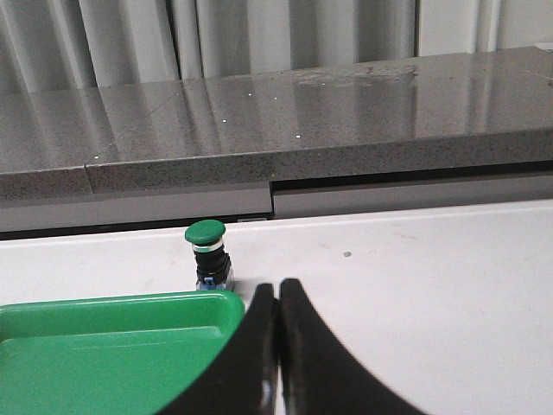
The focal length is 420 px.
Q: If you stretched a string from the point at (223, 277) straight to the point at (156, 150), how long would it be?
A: ~23.6 centimeters
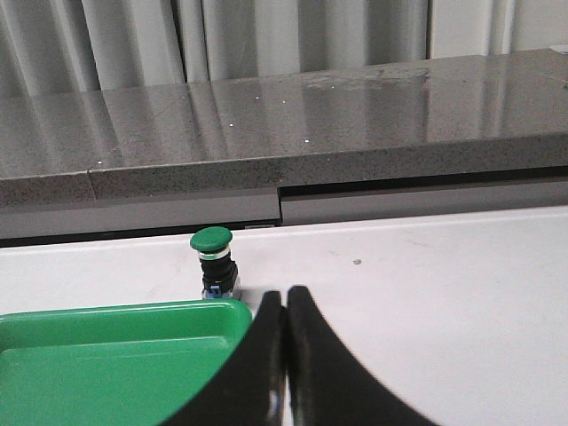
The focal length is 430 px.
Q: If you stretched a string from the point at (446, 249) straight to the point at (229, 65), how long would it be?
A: ~78.9 centimeters
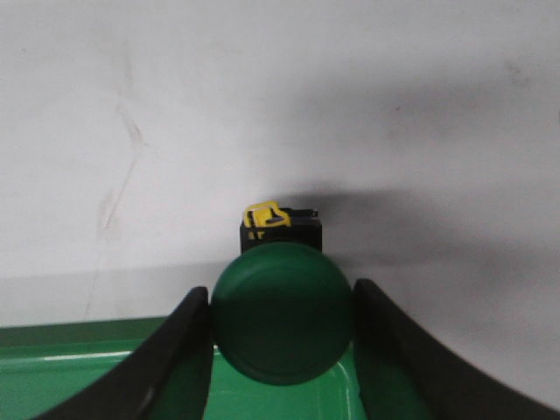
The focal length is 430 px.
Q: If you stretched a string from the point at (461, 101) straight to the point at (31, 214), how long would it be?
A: ~20.5 centimeters
